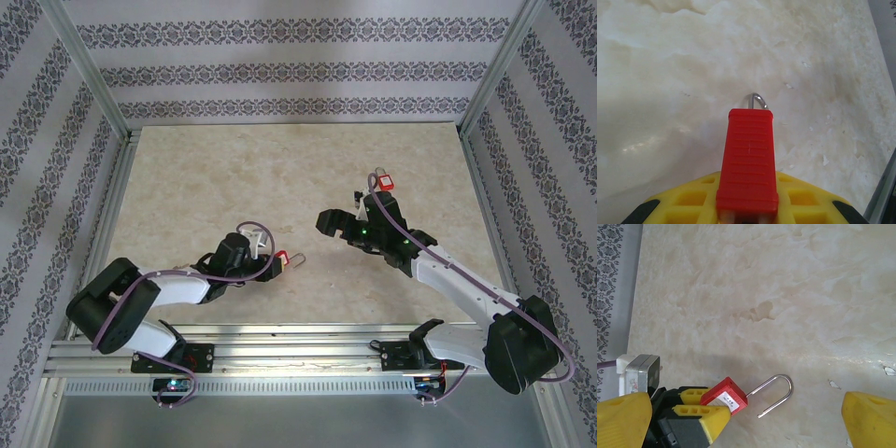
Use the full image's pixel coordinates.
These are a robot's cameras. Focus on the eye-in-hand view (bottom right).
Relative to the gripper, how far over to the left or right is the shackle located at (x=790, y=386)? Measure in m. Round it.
Just about 0.05 m right.
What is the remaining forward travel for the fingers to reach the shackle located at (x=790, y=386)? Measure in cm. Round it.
12 cm ahead.
